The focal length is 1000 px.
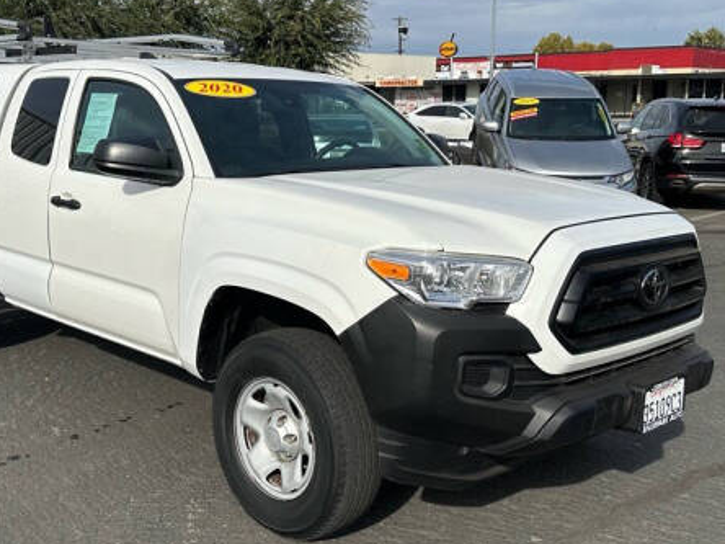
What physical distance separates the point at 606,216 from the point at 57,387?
331 centimetres

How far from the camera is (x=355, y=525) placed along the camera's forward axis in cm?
400

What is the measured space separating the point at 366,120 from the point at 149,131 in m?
1.22

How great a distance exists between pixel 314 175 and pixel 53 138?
1.53 m

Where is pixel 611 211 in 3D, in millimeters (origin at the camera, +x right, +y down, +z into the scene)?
(983, -239, 4086)

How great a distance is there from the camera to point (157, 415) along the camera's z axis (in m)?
5.25

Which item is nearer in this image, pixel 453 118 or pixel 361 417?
pixel 361 417

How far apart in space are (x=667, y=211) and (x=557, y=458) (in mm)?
1248

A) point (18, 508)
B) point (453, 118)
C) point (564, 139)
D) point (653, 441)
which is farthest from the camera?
point (453, 118)

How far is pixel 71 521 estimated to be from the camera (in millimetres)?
3951

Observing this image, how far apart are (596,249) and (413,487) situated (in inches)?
55.3

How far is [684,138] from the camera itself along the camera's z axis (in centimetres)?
1500

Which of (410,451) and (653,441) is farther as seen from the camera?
(653,441)

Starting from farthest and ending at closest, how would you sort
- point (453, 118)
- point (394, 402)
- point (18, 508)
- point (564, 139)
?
point (453, 118), point (564, 139), point (18, 508), point (394, 402)

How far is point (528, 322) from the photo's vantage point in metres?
3.53

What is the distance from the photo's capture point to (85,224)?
475cm

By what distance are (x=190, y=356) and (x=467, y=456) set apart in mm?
1329

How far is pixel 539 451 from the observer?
142 inches

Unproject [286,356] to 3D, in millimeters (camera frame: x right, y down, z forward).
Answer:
(-279, 311, 3669)

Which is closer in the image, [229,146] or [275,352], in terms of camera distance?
[275,352]

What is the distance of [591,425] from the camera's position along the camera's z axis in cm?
360

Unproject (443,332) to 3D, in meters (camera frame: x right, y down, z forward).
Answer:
(0.27, 0.20, 3.38)

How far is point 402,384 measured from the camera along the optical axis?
340 centimetres
